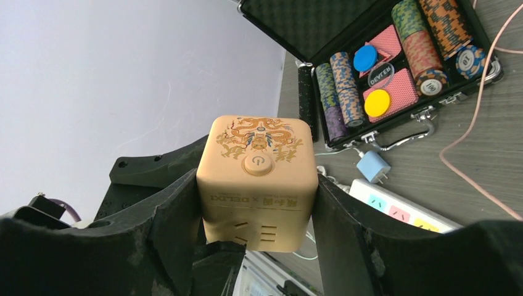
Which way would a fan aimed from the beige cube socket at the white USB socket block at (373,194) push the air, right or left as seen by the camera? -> right
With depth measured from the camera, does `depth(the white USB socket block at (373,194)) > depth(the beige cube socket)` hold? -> yes
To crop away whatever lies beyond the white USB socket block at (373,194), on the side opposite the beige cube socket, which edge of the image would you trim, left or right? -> right
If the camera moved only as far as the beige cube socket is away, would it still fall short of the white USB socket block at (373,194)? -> yes
